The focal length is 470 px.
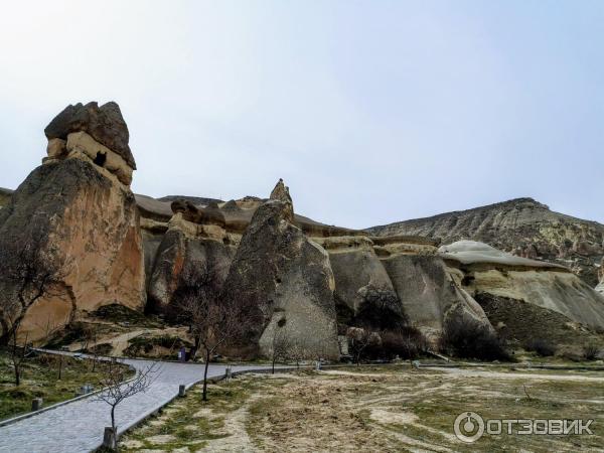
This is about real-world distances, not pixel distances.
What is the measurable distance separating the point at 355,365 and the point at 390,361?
14.8 feet

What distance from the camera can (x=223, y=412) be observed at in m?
10.3

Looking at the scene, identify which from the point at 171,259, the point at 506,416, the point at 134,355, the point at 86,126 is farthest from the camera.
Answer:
the point at 171,259

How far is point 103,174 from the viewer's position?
2919 cm

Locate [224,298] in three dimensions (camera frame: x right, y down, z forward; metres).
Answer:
(-4.34, 4.06, 26.55)

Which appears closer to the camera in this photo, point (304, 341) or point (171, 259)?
point (304, 341)

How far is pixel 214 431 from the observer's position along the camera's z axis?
327 inches

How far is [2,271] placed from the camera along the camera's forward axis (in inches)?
878

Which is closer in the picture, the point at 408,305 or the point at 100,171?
the point at 100,171

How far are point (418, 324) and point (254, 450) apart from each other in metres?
30.0

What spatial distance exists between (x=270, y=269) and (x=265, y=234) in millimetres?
2697

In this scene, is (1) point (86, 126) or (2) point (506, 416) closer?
(2) point (506, 416)

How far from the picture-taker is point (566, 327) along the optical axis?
38594 mm

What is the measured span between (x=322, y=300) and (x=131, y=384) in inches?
599

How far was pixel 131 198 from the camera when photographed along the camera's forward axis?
32.0 m

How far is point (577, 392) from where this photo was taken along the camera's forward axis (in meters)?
14.8

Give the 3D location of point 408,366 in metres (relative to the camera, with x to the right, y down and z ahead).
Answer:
(5.72, 7.56, 25.36)

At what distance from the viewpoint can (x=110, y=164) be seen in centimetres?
3044

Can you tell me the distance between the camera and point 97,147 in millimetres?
29500

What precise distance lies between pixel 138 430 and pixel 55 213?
20.0 meters

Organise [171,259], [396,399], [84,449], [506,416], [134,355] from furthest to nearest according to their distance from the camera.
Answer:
[171,259] > [134,355] > [396,399] > [506,416] > [84,449]

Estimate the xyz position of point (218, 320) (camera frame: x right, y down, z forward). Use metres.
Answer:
(-3.14, 3.56, 17.83)

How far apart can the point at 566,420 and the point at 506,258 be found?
44332 millimetres
